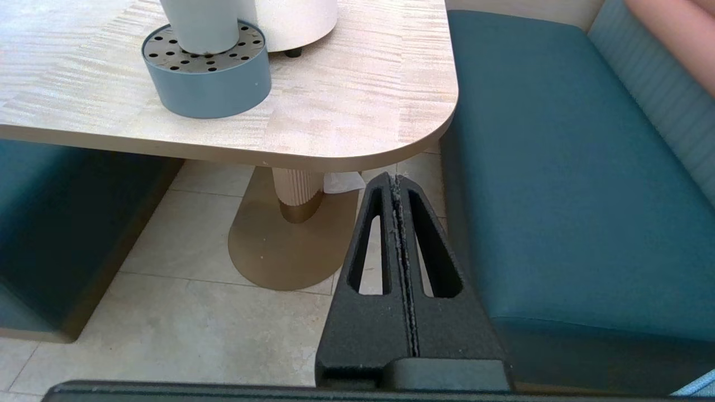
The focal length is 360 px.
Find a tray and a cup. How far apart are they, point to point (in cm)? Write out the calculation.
Tray: pixel (206, 84), depth ≈ 33.2 cm
Cup: pixel (200, 25), depth ≈ 32.8 cm
Difference in the image plane ≈ 5.3 cm
Depth difference = 33.2 − 32.8 = 0.4 cm
Total distance = √(difference in the image plane² + depth difference²) = √(5.3² + 0.4²) = 5.3 cm
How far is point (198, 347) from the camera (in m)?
0.85
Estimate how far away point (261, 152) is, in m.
0.33
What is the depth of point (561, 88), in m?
1.01
